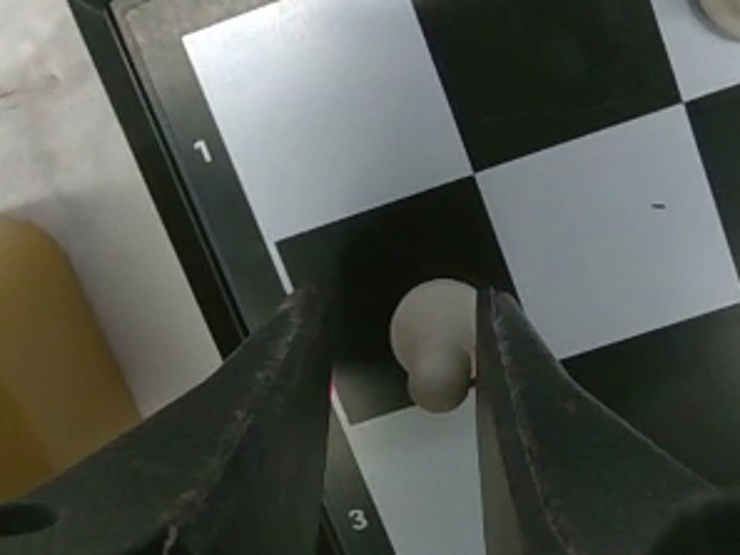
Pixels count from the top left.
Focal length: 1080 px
Of the spot at (3, 220) and the spot at (312, 396), the shallower in depth is the spot at (312, 396).
The spot at (227, 424) lies at a distance from the spot at (213, 332) of about 2.9 inches.
The camera depth at the spot at (213, 332) is 6.7 inches.
A straight line from the spot at (312, 396) to the spot at (3, 220) would be 3.2 inches long.
The actual distance between the spot at (6, 476) and the spot at (130, 88) is close to 2.2 inches.
The spot at (227, 424) sits 3.9 inches from the camera.
